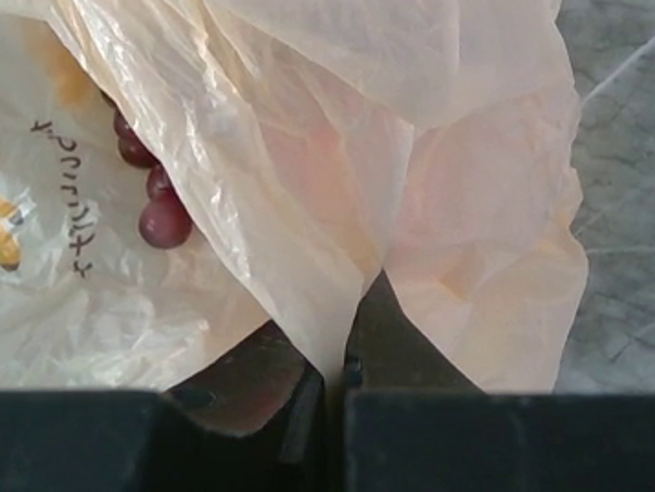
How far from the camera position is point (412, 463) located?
0.108ft

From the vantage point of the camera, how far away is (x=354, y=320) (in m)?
0.11

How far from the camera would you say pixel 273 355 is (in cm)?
9.6

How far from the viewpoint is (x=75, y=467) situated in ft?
0.11

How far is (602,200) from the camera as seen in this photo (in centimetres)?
24.1

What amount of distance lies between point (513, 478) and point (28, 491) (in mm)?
21

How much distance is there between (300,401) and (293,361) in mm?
13

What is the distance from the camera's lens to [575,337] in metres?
0.26

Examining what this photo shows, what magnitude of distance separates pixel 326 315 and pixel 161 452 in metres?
0.07

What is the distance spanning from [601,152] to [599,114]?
0.01 meters

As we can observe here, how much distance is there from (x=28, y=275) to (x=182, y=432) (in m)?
0.23

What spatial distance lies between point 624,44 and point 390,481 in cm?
22.5

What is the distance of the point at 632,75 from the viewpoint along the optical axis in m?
0.22

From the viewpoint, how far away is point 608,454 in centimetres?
3.2

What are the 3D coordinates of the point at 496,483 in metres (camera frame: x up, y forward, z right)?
(-0.010, 0.032, 0.007)

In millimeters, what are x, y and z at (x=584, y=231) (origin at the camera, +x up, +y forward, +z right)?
(5, 247, 90)

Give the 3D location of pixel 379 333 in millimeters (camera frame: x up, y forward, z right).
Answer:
(-12, 103, 7)

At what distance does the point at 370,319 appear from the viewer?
0.11 metres
